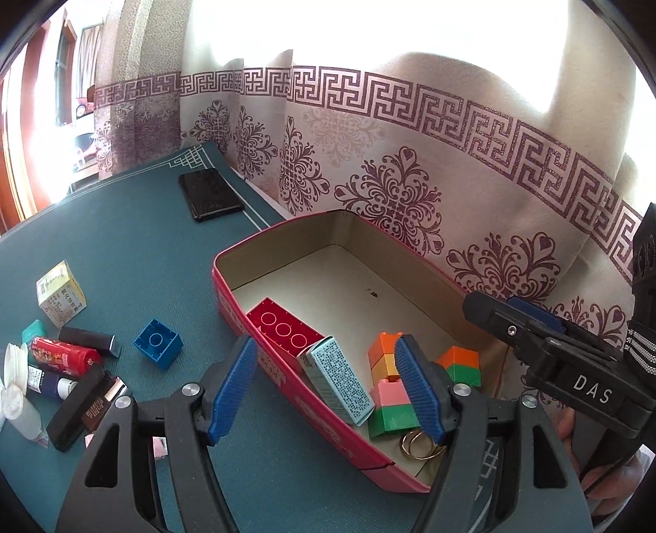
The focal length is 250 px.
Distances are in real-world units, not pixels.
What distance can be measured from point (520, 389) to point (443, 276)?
0.16 metres

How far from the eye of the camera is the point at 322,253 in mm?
312

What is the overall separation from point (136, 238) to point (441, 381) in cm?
36.8

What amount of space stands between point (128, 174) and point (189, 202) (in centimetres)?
24.4

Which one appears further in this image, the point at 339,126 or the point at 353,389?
the point at 339,126

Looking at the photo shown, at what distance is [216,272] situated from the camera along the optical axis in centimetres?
18.4

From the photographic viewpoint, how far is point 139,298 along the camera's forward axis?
8.43 inches

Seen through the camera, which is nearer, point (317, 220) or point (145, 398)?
point (145, 398)

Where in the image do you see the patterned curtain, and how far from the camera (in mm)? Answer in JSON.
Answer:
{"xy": [410, 164], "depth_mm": 229}

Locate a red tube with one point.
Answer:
[66, 355]

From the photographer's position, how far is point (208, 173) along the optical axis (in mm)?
406

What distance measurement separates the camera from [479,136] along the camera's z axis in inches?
6.23

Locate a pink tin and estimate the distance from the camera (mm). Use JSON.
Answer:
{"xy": [301, 392], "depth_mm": 144}

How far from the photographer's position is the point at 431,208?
235mm

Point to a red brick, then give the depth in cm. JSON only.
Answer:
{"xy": [283, 326], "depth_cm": 20.3}

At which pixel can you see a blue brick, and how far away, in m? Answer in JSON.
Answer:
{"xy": [158, 342], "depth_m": 0.175}

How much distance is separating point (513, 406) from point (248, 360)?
4.28 inches

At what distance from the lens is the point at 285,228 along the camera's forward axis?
0.25m

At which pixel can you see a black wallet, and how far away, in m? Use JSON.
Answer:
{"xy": [209, 195], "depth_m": 0.356}

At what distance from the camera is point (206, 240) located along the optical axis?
0.971 feet

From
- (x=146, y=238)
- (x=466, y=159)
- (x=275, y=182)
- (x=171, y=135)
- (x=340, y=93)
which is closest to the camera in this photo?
(x=466, y=159)

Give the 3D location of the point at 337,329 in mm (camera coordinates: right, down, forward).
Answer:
(13, 53, 238)

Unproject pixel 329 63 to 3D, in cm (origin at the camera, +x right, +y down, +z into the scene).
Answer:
(0.5, -21.9, 19.4)
